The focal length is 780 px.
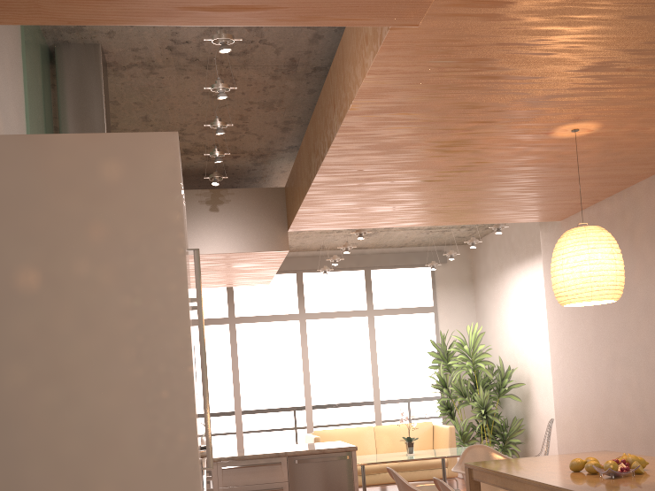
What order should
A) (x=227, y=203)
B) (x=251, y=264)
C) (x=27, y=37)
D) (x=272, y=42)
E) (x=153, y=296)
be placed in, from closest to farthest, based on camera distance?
(x=153, y=296)
(x=27, y=37)
(x=272, y=42)
(x=227, y=203)
(x=251, y=264)

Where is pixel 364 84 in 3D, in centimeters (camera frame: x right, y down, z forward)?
(17, -75, 384)

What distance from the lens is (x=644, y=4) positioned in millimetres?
3243

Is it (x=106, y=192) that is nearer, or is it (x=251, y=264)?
(x=106, y=192)

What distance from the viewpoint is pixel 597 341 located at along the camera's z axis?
678cm

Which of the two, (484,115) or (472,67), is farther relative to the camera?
(484,115)

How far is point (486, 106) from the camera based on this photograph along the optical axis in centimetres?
425

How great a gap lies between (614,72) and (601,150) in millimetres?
1397

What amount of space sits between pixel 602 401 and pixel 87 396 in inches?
209

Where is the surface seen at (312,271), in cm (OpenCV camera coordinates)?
(-23, 38, 1151)

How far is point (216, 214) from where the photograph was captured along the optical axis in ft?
22.9

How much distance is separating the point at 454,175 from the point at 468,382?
5134 millimetres

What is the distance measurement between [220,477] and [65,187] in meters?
3.78

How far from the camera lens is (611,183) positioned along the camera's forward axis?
614 centimetres

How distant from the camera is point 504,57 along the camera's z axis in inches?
144

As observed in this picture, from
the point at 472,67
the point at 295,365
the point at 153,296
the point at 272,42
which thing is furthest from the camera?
the point at 295,365

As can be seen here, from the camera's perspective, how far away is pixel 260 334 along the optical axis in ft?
36.8

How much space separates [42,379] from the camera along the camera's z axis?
2.50m

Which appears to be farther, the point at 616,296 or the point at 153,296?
the point at 616,296

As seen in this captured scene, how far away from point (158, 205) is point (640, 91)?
2.74 m

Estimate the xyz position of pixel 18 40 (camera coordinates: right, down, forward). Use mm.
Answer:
(-1445, -947, 3831)

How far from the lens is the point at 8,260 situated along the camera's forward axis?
2560mm

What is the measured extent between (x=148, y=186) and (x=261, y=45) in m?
2.32
